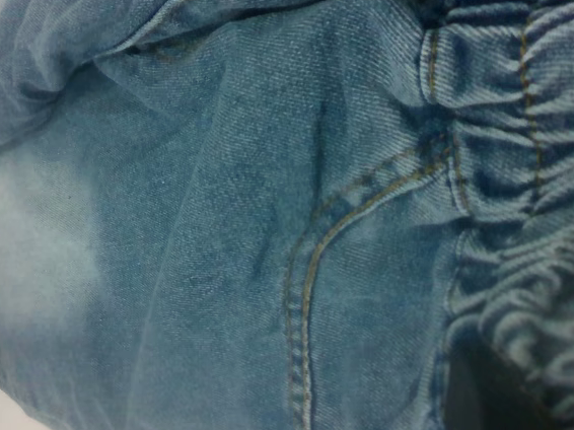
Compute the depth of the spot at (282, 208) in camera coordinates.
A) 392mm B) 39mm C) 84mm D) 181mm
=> D)
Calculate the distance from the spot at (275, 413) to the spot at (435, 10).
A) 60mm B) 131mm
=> B)
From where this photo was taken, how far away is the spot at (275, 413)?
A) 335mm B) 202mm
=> B)
